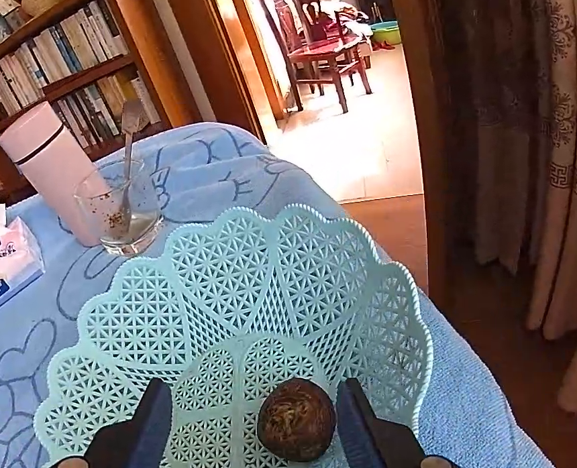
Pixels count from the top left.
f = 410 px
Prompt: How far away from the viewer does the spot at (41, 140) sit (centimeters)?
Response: 33

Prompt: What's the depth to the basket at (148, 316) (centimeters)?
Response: 26

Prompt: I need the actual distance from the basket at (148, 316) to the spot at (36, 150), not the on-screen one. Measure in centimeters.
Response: 21

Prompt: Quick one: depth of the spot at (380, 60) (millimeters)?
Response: 3400

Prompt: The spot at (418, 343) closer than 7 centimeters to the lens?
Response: no

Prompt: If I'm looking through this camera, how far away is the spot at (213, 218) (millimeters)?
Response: 371

